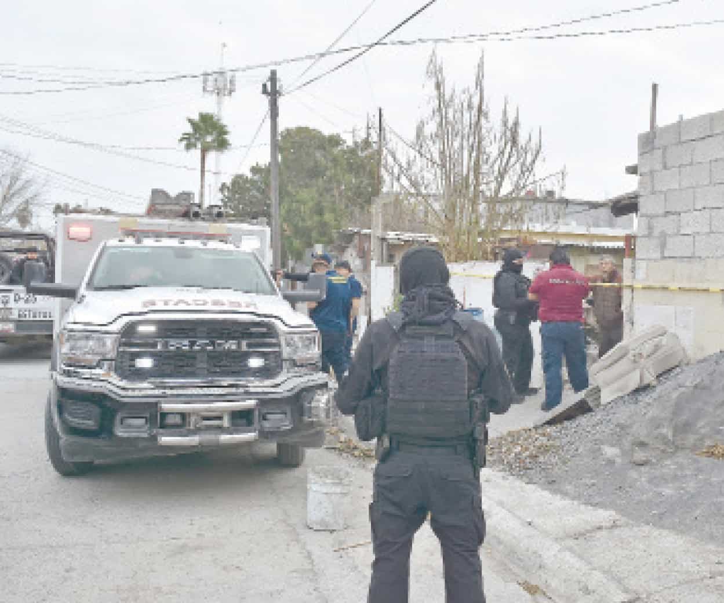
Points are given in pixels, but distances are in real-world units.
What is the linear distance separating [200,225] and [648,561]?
634cm

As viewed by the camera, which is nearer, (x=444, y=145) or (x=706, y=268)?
(x=706, y=268)

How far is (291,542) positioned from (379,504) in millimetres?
1759

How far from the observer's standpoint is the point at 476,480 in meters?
3.19

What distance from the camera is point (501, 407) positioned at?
11.0 feet

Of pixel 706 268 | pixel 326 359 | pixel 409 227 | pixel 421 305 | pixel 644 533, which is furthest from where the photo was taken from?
pixel 409 227

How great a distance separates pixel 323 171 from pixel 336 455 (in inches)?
1533

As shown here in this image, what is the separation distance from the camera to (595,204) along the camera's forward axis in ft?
90.2

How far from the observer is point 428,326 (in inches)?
127

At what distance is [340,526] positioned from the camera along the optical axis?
4934mm

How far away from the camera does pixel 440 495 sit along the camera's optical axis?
3074 millimetres

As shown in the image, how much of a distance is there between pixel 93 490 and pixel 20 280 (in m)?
8.99

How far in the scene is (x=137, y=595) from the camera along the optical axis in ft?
12.7

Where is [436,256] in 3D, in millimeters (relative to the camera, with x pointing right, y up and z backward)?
(323, 196, -3330)

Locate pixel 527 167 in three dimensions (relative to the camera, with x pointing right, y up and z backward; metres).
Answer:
(2.90, 2.35, -13.41)

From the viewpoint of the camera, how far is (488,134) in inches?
522

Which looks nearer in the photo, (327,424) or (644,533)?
(644,533)

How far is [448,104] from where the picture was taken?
13.3m

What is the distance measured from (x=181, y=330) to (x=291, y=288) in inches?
567

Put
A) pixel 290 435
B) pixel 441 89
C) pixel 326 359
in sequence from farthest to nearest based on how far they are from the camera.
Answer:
pixel 441 89
pixel 326 359
pixel 290 435

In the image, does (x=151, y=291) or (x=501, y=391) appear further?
(x=151, y=291)

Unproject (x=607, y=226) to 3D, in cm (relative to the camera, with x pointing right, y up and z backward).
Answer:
(1011, 309, -3145)

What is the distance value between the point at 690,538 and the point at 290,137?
43.6 metres
